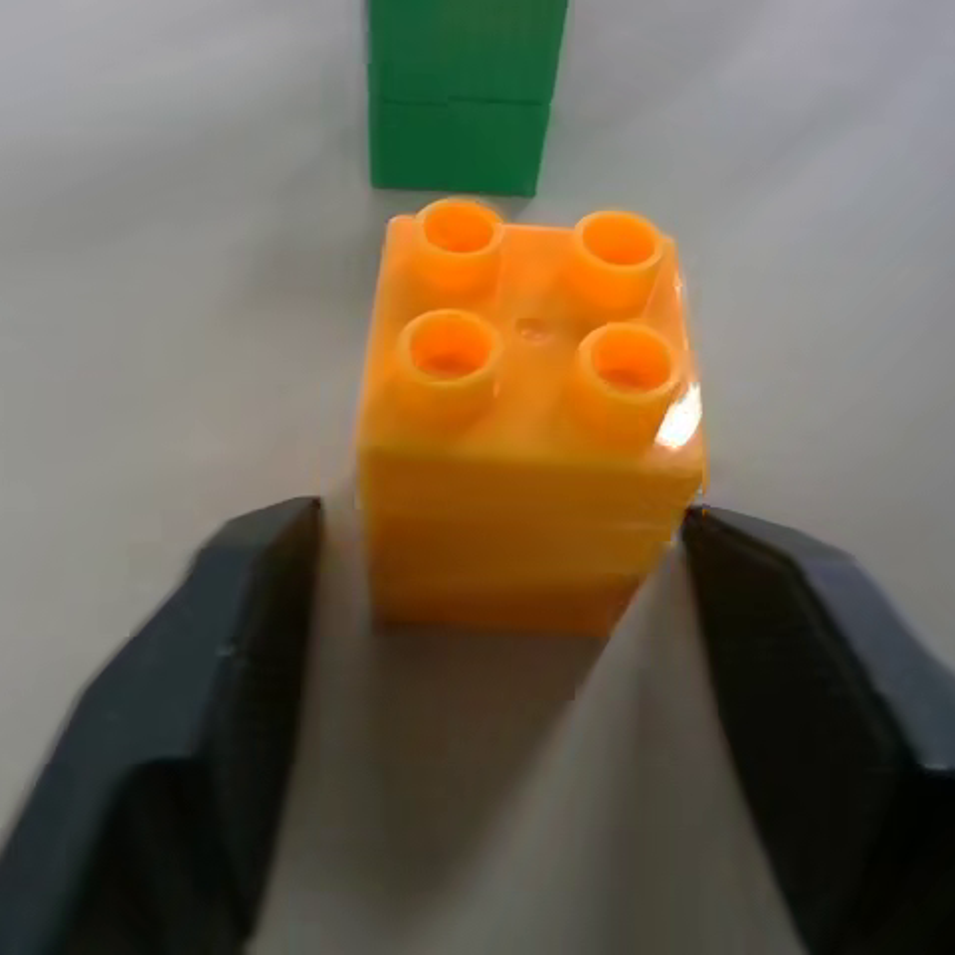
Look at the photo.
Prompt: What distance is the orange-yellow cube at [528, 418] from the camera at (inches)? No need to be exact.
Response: around 3 in

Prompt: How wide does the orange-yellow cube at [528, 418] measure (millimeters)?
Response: around 32 mm

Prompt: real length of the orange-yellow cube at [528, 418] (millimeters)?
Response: around 47 mm

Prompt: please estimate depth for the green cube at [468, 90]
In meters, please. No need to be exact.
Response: around 0.13 m

